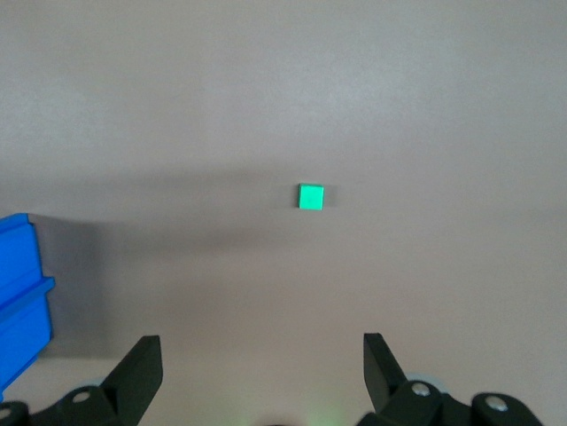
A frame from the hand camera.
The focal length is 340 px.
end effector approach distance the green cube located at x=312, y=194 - 37.8 cm.
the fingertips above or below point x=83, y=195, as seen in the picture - Below.
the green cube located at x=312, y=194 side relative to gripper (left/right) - Right.
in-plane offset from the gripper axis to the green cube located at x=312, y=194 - 5.6 cm right, 4.7 cm up.
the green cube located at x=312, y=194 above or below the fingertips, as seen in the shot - Above.
